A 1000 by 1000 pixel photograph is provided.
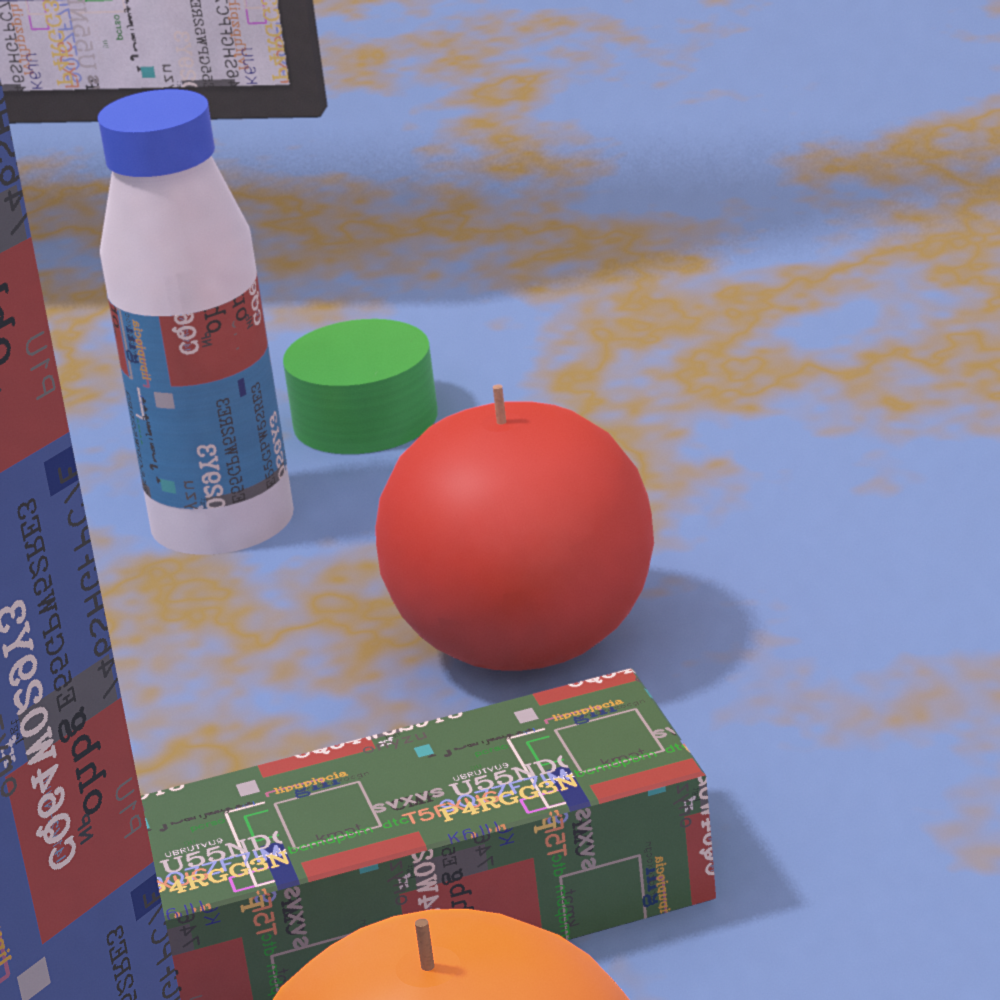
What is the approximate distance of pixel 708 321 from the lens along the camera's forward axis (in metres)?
0.944

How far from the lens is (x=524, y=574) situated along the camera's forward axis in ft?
2.416

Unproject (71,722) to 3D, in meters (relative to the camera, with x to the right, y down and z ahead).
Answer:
(-0.066, 0.034, 0.454)

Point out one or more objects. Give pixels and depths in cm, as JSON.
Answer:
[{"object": "cap", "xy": [360, 386], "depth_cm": 87.8}]

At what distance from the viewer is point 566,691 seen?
2.292 feet

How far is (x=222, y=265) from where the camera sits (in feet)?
2.650

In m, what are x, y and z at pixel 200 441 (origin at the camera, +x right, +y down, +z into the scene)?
(-0.084, -0.016, 0.828)

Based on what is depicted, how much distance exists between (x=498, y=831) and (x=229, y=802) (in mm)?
64

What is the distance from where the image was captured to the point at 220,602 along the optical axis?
822mm

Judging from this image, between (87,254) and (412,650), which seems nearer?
(412,650)

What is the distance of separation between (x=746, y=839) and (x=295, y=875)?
11.7cm

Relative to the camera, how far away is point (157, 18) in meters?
0.925

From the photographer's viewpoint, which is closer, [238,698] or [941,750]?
[941,750]

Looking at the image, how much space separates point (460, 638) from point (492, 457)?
47mm

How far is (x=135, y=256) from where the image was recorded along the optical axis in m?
0.804

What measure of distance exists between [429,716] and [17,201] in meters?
0.358

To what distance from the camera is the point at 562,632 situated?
747 millimetres

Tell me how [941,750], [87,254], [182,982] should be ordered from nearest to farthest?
[182,982] < [941,750] < [87,254]
